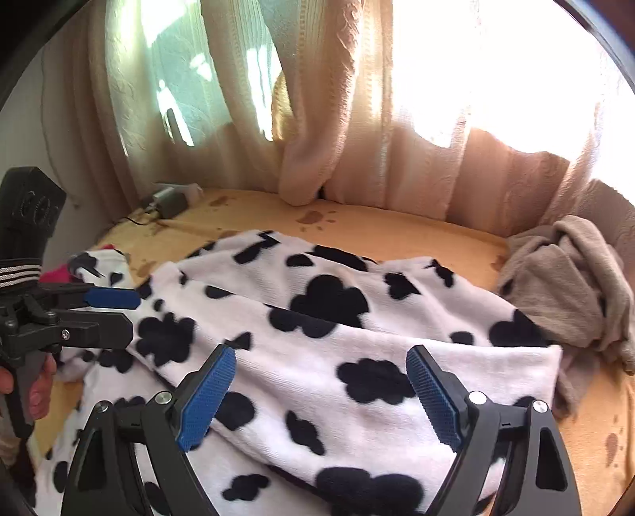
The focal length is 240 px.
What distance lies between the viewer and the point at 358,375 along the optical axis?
0.552ft

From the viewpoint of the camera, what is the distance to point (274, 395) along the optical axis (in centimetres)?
16.3

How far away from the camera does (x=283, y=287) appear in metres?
0.25

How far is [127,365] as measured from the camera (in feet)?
0.61

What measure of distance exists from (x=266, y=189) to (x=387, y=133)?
0.27m

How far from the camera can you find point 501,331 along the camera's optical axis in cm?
17.7

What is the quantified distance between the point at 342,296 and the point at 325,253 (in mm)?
78

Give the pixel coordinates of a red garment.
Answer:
(56,273)

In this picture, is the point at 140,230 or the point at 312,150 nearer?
the point at 312,150

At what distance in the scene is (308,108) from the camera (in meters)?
0.21

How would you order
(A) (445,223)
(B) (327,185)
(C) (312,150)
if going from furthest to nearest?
(B) (327,185) → (A) (445,223) → (C) (312,150)

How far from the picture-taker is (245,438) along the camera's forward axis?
0.443 ft

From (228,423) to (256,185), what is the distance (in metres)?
0.45

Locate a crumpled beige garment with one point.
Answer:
[564, 278]

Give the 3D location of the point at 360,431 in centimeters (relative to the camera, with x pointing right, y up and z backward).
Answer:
(2.7, -10.2, -14.1)

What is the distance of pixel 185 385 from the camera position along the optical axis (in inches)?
2.98

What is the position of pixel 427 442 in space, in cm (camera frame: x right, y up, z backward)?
(7.0, -10.6, -12.3)

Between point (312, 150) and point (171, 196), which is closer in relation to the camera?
point (312, 150)

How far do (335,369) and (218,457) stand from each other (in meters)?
0.12
